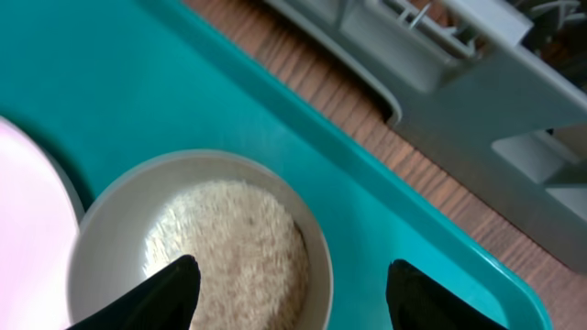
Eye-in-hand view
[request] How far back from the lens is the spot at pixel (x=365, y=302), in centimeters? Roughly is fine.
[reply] 18 centimeters
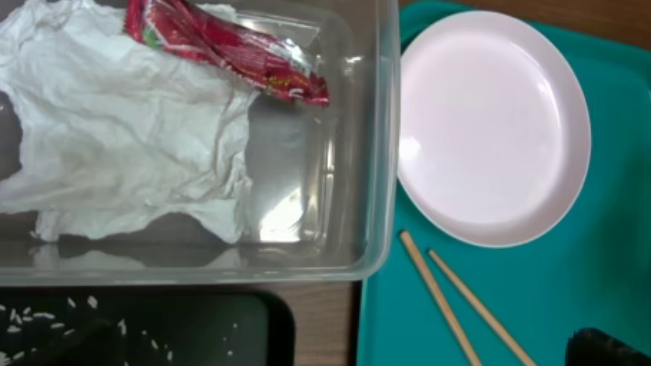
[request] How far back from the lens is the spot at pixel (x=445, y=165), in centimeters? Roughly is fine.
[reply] 37 centimeters
